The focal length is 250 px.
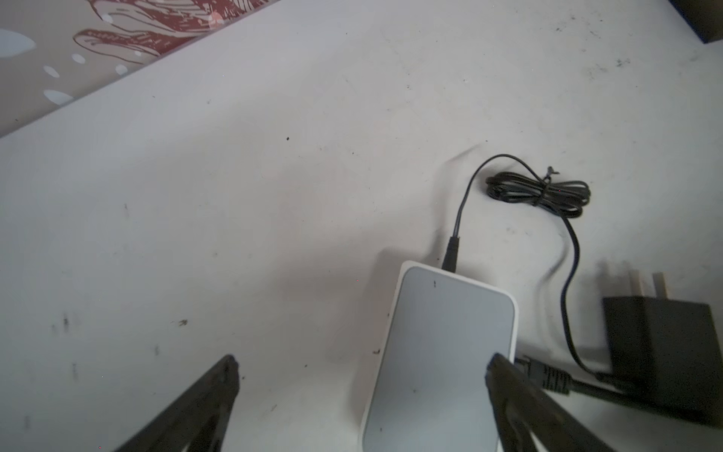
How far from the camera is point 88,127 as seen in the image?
25.5 cm

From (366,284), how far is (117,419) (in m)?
0.188

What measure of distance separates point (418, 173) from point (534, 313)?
0.384 feet

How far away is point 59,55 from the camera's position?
0.878 feet

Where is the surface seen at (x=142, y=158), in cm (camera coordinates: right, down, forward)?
(-20.2, -5.4, 23.5)

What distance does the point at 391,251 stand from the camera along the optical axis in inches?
7.22

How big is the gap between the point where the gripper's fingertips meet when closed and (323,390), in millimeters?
88

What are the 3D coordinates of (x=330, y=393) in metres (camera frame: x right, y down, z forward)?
(-0.019, 0.103, 0.162)

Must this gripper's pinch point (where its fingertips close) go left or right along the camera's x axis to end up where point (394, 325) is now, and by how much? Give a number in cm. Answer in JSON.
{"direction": "right", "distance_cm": 2.1}

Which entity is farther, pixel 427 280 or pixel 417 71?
pixel 417 71

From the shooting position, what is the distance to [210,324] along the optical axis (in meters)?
0.183

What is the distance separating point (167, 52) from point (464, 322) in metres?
0.412

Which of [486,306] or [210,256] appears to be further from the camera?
[210,256]

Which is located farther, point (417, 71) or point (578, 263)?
point (417, 71)

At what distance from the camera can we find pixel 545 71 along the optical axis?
8.39 inches

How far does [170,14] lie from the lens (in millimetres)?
281

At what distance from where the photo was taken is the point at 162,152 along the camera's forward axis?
0.235 metres

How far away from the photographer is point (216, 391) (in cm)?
8.2

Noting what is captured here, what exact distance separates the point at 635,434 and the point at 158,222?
13.66 inches

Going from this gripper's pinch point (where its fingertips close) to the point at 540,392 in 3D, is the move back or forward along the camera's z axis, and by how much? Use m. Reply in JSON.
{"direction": "back", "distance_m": 0.021}

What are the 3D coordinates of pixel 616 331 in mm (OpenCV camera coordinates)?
(148, 60, 146)

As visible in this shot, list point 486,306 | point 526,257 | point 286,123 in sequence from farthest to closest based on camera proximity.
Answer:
point 286,123, point 526,257, point 486,306

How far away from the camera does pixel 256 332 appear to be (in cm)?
17.7

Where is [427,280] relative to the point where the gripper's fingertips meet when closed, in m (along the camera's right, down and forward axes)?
(0.042, -0.017, 0.060)

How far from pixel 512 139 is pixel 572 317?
0.123 metres

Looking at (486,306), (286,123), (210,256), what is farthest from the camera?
(286,123)

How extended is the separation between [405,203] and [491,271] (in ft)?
0.241
